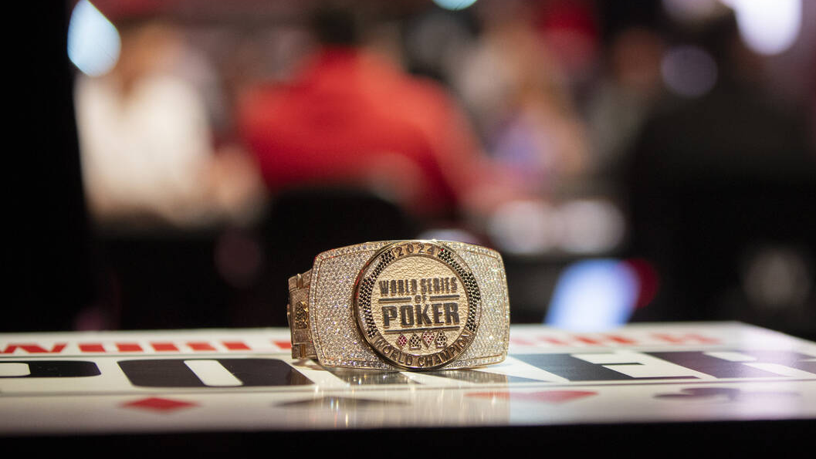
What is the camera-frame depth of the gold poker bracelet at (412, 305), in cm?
92.6
